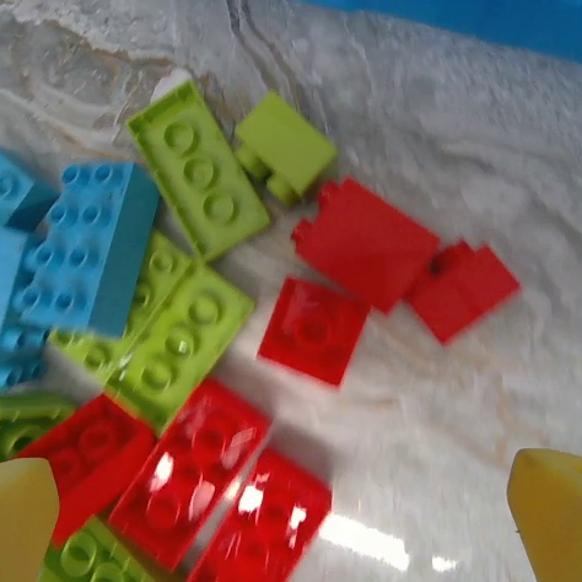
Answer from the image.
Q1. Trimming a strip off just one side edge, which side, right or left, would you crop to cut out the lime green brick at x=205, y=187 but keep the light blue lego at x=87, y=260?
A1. Right

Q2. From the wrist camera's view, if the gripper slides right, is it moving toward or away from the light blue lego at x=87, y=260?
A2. Away from

